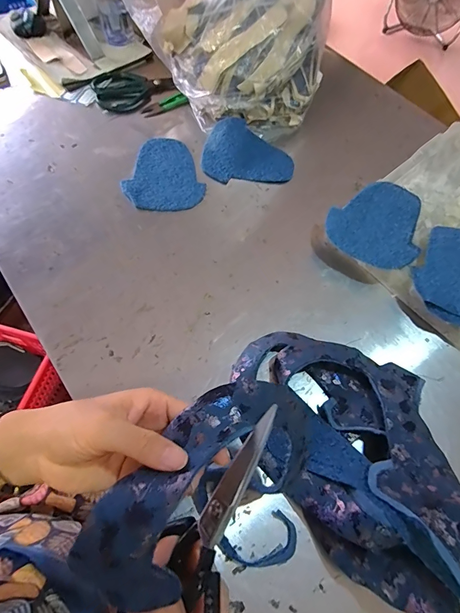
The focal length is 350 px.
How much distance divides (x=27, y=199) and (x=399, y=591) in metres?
0.66

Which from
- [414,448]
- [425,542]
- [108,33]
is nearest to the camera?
[425,542]

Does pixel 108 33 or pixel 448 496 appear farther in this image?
pixel 108 33

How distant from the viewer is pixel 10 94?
26.57 inches

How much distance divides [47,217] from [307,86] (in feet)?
1.61

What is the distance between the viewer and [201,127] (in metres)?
0.66

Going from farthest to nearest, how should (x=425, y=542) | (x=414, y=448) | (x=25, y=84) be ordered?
(x=25, y=84), (x=414, y=448), (x=425, y=542)

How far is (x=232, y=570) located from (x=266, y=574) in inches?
1.30

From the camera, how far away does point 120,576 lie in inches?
7.82

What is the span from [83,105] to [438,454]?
780 mm

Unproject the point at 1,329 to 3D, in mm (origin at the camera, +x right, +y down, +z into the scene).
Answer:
(-699, 69, 1075)

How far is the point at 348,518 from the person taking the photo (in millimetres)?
330

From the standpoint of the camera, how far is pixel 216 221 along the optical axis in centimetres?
54.5

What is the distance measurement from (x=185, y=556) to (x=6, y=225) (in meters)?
0.50

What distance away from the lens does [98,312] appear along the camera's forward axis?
0.46 m

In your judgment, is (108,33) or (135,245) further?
(108,33)

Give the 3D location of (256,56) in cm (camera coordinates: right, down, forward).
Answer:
(4.3, -40.2, 56.6)

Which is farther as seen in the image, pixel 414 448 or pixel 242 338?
pixel 242 338

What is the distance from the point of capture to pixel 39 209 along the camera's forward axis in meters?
0.54

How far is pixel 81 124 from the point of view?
0.64 metres

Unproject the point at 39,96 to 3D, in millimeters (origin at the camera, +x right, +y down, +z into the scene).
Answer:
(-362, -401, 670)

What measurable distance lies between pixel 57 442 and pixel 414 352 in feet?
1.42

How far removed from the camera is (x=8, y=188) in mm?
553
